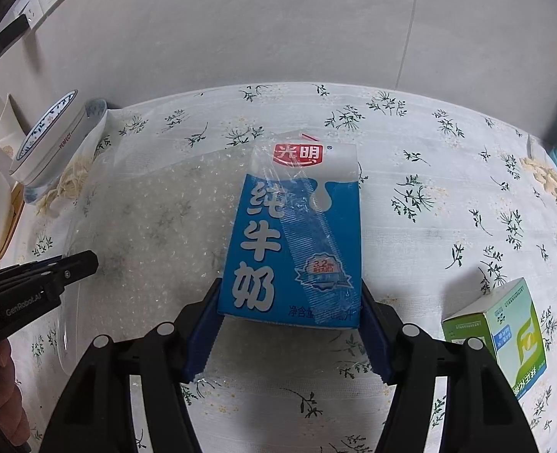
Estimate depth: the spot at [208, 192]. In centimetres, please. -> 18.7cm
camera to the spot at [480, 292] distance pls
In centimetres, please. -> 12.7cm
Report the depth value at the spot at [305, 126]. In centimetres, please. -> 21.1cm
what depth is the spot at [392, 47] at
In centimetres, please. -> 18.2cm
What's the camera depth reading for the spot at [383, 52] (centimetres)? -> 19.1cm
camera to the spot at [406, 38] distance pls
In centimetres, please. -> 16.7cm
